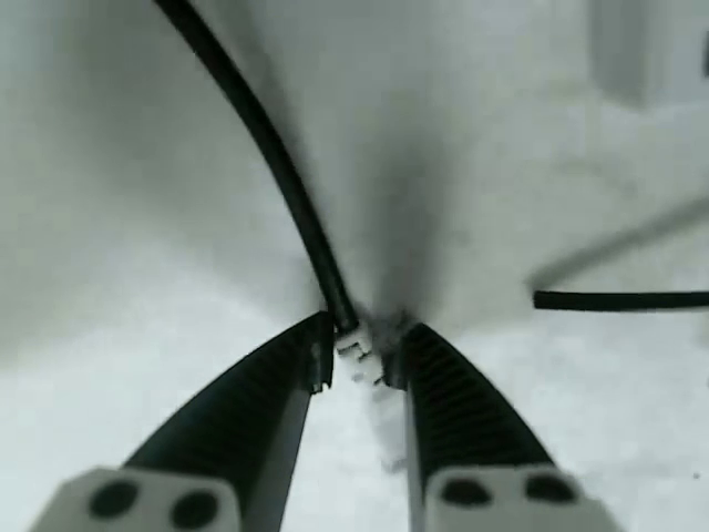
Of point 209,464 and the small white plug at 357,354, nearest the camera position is point 209,464.
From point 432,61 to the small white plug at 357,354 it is 2.8 inches.
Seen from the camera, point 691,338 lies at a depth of 5.1 inches.
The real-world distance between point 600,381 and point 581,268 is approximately 1.5 inches.
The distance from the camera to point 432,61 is 3.7 inches.
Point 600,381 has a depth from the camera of 5.3 inches.
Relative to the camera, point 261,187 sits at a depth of 4.1 inches.
